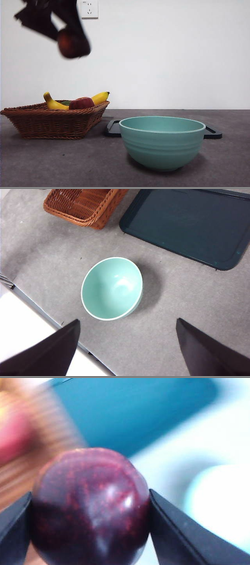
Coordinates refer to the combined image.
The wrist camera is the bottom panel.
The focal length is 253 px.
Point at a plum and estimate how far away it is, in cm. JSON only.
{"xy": [91, 508], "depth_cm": 9.3}
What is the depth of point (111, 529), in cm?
9.3
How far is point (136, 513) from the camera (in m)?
0.098
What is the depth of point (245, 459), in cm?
35.8
